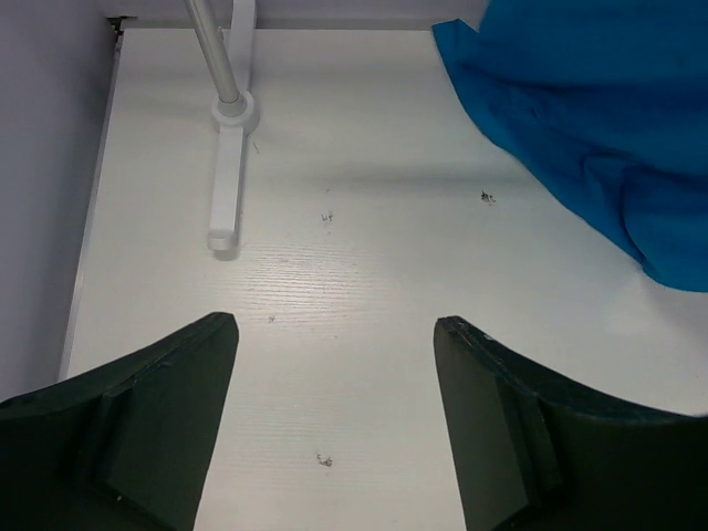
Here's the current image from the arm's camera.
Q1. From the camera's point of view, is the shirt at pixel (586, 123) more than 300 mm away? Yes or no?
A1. Yes

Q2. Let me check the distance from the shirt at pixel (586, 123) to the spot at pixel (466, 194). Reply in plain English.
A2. The segment joining the shirt at pixel (586, 123) and the spot at pixel (466, 194) has a length of 170 mm.

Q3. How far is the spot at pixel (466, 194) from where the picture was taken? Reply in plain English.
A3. The z-distance from the camera to the spot at pixel (466, 194) is 534 mm.

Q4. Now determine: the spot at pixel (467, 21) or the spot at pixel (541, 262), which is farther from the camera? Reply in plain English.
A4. Of the spot at pixel (467, 21) and the spot at pixel (541, 262), the more remote from the camera is the spot at pixel (467, 21).

